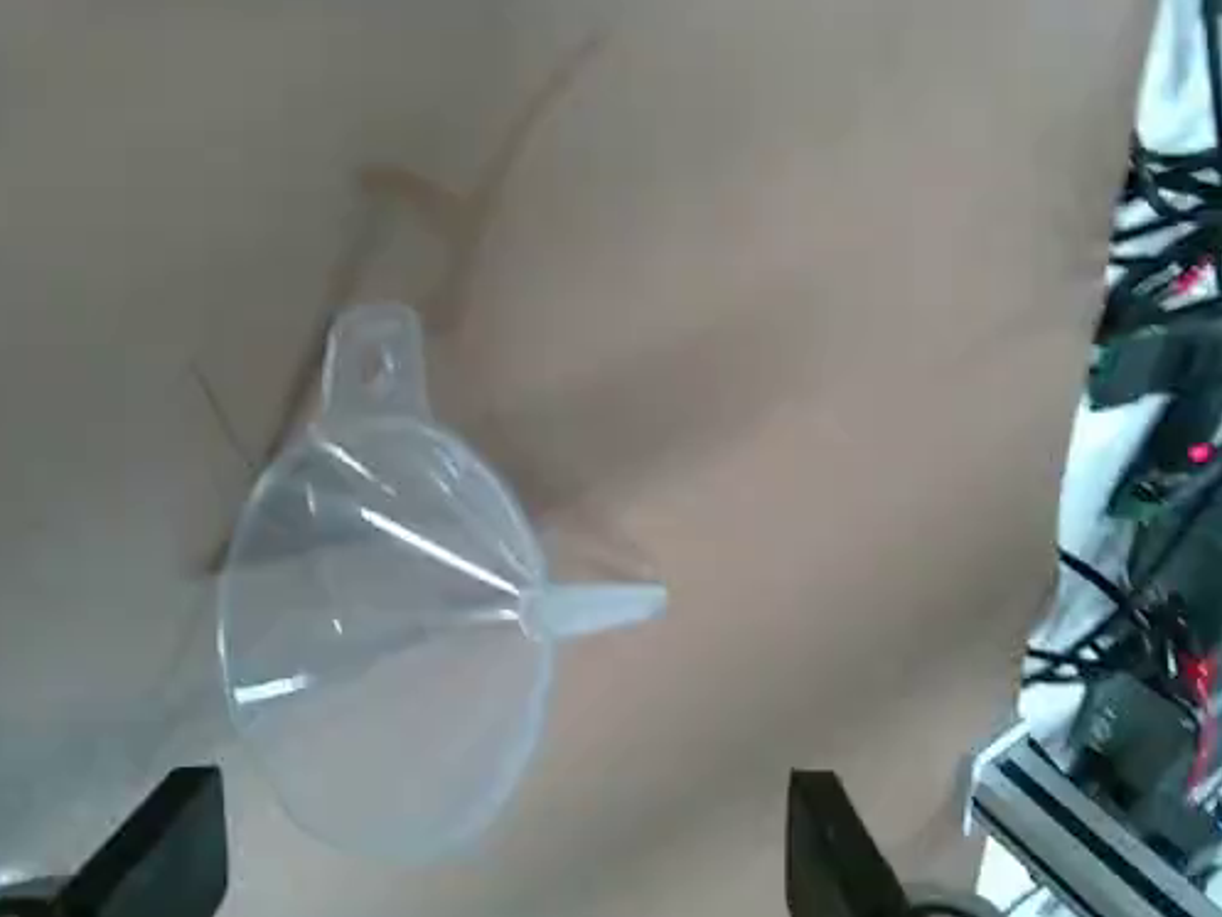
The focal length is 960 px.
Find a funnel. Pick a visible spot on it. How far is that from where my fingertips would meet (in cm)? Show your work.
Where the fingertips would meet: pixel (512, 785), depth ~ 15.6 cm
Funnel: pixel (392, 610), depth ~ 24.8 cm
Forward = object depth - fingertip depth = 24.8 - 15.6 = 9.2 cm
Right of the fingertips ~ -3.6 cm
Down from the fingertips ~ -1.6 cm
Straight-line distance = sqrt(forward**2 + right**2 + down**2) = sqrt(9.2**2 + (-3.6)**2 + (-1.6)**2) = 10.0 cm
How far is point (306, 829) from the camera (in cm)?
27.3
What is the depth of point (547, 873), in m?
0.354
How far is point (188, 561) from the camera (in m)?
0.211
